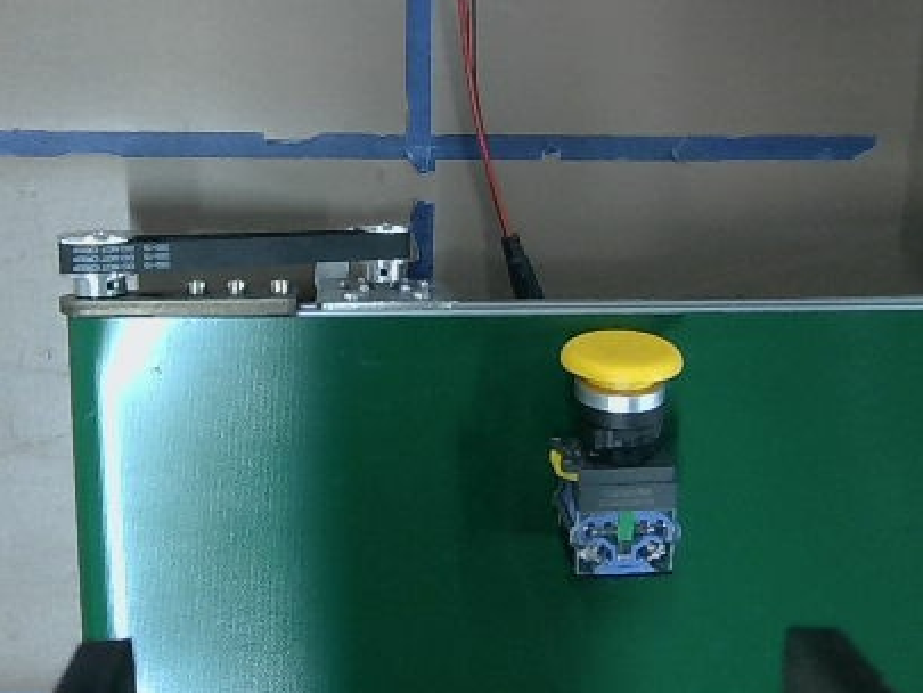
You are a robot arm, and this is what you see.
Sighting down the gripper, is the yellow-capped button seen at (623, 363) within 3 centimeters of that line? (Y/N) N.
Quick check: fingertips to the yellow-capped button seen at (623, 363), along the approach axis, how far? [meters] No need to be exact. About 0.19 meters.
